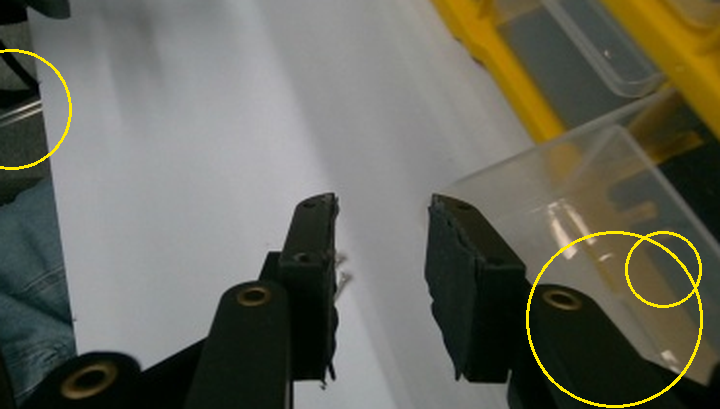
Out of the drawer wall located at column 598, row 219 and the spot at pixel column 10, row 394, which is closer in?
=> The drawer wall located at column 598, row 219 is nearer the lens.
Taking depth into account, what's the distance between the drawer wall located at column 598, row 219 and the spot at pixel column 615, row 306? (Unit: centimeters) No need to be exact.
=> That's roughly 5 cm.
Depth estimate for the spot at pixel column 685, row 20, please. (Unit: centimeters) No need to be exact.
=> Roughly 15 cm from the viewpoint.
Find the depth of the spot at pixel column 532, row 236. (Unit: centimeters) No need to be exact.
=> It's 25 cm away.
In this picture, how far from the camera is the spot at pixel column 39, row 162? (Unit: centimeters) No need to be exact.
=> Depth: 103 cm.
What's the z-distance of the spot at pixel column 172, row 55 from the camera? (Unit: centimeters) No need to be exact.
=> Its depth is about 33 cm.
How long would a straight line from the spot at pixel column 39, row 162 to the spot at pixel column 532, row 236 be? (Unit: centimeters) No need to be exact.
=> Roughly 121 cm.
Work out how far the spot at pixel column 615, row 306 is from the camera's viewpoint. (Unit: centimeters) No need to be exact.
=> Close to 23 cm.
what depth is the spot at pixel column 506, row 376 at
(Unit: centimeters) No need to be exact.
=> I'd say 8 cm.
